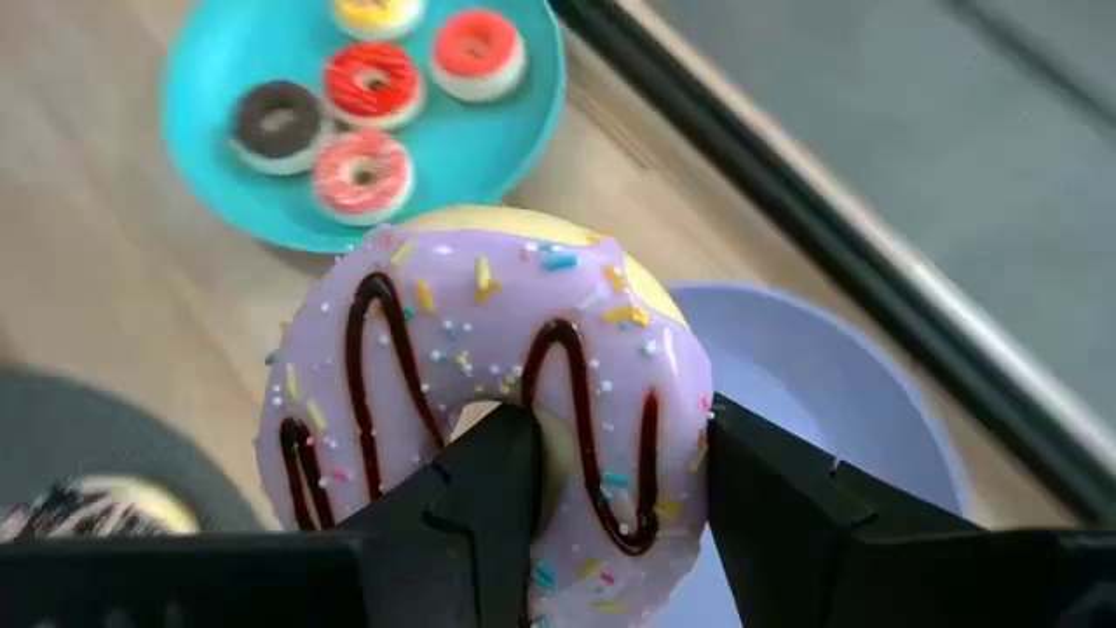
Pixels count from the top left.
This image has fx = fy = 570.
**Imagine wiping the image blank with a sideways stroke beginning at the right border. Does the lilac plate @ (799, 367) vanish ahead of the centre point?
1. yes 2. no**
1

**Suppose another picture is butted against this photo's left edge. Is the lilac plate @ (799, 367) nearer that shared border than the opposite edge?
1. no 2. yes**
1

